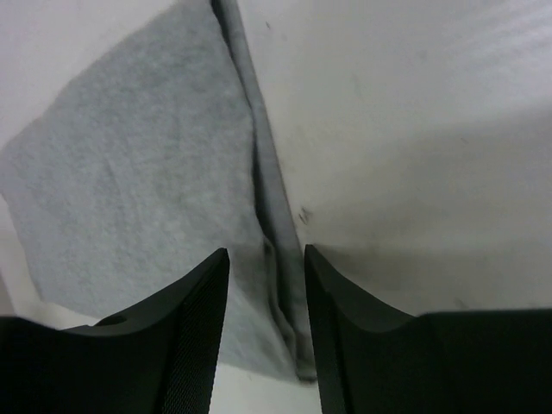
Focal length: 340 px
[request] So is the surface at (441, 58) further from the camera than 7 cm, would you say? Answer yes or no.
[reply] Yes.
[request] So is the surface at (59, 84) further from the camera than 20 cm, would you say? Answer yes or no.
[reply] Yes.
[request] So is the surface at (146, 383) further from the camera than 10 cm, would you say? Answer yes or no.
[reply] No.
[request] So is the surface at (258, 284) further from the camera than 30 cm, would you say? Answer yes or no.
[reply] No.
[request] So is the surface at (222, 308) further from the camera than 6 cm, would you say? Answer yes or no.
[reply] Yes.
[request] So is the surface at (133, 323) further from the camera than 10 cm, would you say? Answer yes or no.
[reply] No.
